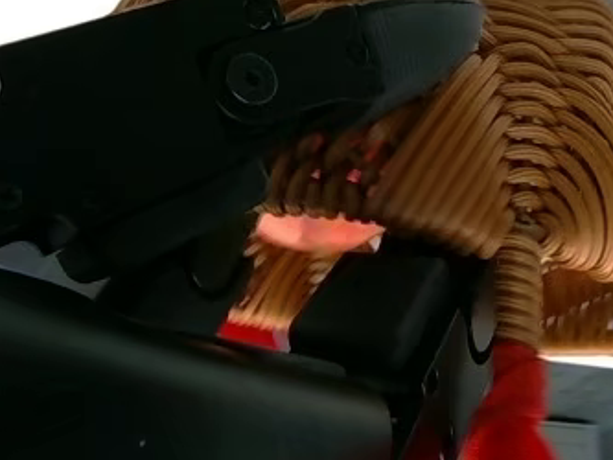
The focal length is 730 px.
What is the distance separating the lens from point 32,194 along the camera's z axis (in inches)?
3.08

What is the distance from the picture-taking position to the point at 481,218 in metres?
0.12

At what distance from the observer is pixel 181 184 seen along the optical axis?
0.282ft

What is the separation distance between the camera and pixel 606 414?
8.215 feet

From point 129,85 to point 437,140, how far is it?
0.186 feet

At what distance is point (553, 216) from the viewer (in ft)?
0.43

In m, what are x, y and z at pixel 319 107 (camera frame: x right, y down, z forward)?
(0.002, -0.016, 0.093)

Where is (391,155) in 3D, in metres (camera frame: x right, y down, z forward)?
(0.014, -0.013, 0.121)

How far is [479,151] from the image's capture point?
0.12 meters

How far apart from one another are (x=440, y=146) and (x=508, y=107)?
0.02 m

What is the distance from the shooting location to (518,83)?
0.431 feet

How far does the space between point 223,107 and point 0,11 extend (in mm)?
202

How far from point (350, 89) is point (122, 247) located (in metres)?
0.04

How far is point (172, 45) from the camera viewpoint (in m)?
0.09

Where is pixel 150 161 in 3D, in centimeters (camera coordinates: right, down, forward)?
(-1.7, -0.8, 8.4)

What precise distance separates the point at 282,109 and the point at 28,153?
0.095ft

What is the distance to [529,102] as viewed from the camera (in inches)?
5.19
